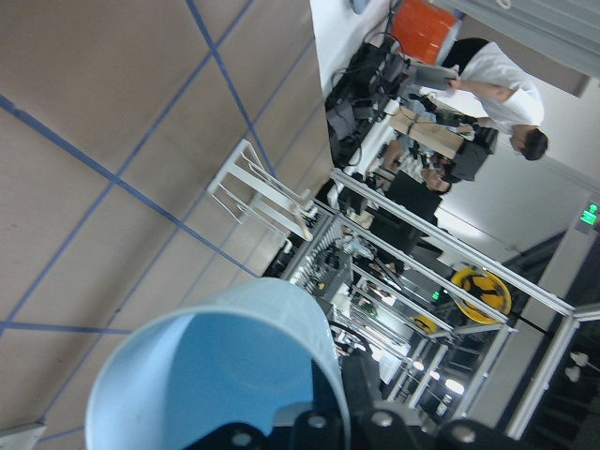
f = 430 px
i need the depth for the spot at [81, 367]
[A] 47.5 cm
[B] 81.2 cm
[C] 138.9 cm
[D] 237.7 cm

B

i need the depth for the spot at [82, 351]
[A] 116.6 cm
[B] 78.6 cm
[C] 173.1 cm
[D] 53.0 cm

B

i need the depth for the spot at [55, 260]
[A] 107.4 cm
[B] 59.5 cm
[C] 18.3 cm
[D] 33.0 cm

B

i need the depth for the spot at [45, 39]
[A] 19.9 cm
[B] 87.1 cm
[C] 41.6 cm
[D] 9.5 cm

C

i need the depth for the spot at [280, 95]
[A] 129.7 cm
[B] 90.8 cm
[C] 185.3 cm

B

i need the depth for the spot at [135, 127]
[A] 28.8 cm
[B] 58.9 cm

B

